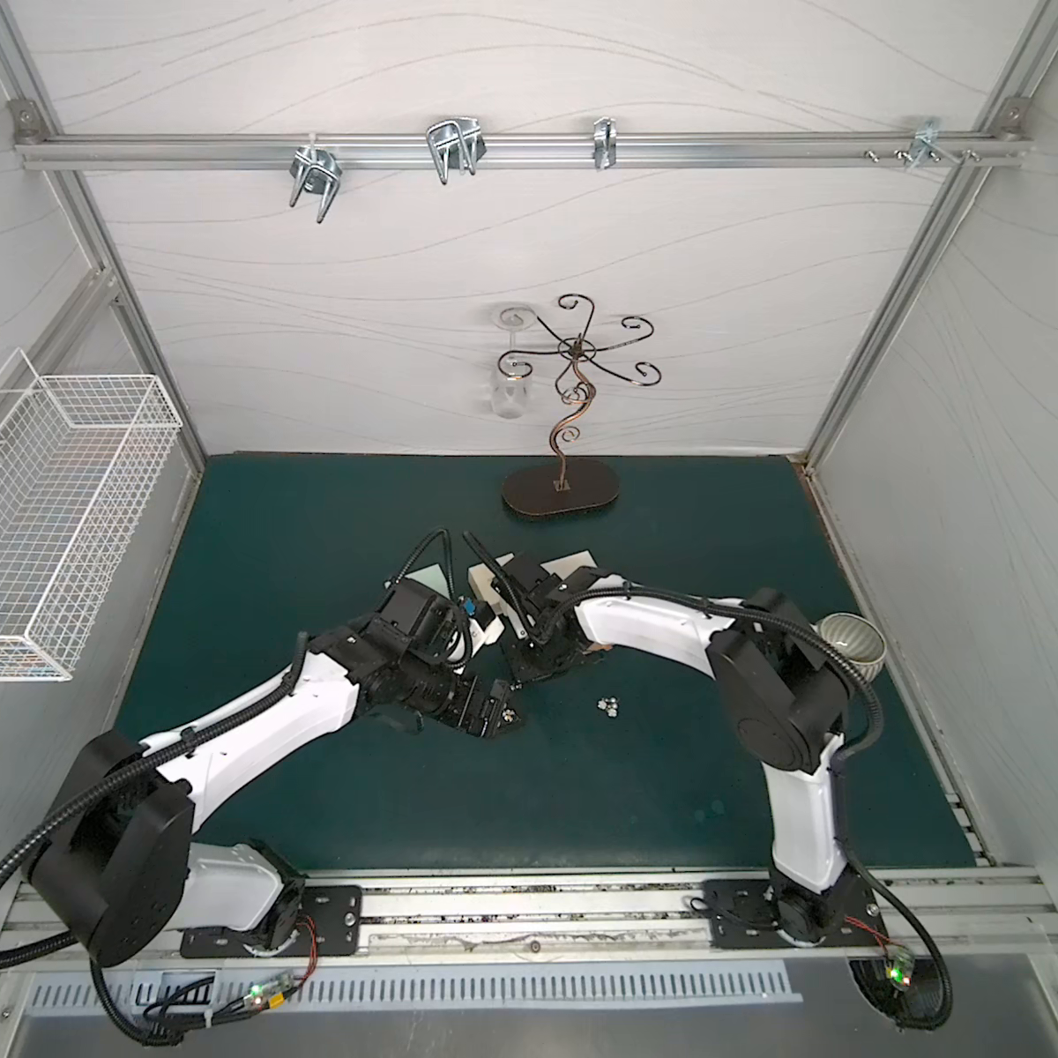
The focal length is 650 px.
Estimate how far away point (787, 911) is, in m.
0.669
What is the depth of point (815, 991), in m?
0.711
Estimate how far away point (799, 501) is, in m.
1.201
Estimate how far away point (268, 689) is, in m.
0.526
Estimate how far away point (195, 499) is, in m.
1.182
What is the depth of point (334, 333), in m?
1.097
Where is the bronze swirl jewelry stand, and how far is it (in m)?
(579, 374), 0.988 m
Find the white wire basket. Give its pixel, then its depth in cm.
(77, 486), 76.0 cm
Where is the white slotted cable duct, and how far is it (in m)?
(748, 985), 0.717 m
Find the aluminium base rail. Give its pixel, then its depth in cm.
(898, 912), 72.6 cm
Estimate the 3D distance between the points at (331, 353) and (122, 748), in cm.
79.9
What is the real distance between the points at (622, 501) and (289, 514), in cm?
60.0
